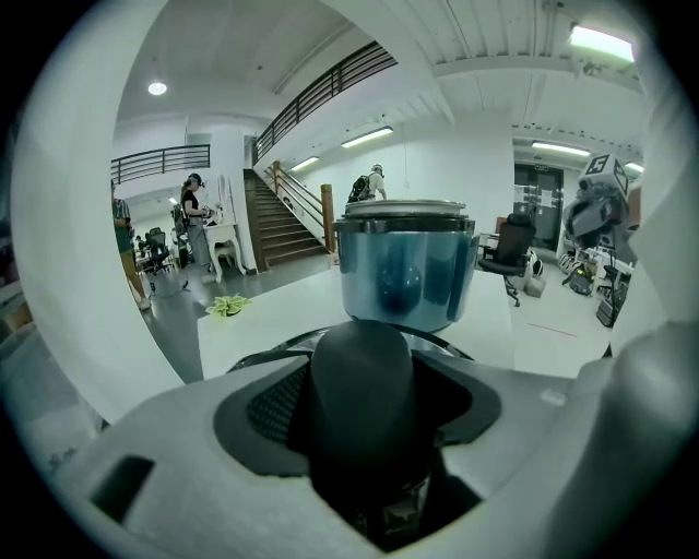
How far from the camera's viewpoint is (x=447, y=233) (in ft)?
0.613

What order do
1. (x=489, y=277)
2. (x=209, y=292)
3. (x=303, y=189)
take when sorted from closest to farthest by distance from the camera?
(x=489, y=277)
(x=209, y=292)
(x=303, y=189)

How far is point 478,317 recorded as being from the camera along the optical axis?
0.315 metres

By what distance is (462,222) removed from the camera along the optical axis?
19.0 cm

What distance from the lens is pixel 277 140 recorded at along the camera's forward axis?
3350 mm

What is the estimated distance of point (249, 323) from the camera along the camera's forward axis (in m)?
0.322

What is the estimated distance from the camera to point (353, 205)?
23.8 cm

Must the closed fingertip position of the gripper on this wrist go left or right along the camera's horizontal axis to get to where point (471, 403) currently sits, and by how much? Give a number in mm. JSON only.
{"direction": "right", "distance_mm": 46}

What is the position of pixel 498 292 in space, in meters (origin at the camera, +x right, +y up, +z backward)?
(0.437, -0.046, -0.409)

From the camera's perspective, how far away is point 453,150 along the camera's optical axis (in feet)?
7.274

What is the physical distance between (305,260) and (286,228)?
100.7 centimetres

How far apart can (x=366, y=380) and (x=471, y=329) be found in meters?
0.307

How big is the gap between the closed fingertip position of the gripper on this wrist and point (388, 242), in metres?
0.138

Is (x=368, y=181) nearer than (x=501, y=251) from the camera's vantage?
No

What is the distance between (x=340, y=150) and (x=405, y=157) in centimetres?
189.6

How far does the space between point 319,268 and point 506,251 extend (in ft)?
8.598

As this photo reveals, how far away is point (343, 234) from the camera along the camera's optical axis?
0.246m

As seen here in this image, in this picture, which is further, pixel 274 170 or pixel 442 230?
pixel 274 170

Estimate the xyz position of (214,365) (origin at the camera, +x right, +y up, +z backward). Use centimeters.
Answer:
(-23.7, -14.9, -20.8)

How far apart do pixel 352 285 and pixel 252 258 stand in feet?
7.624

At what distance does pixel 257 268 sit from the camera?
2.139 metres

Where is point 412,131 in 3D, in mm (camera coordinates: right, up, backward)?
(1124, 2870, -2519)

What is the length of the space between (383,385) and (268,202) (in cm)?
450.1

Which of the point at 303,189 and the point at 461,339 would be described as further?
the point at 303,189

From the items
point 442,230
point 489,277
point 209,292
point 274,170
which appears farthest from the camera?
point 274,170

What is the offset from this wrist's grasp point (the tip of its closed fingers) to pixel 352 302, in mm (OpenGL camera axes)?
(-13, 9, -170)

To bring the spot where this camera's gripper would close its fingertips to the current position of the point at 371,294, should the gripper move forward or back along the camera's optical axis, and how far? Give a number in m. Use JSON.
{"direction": "forward", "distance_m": 0.131}
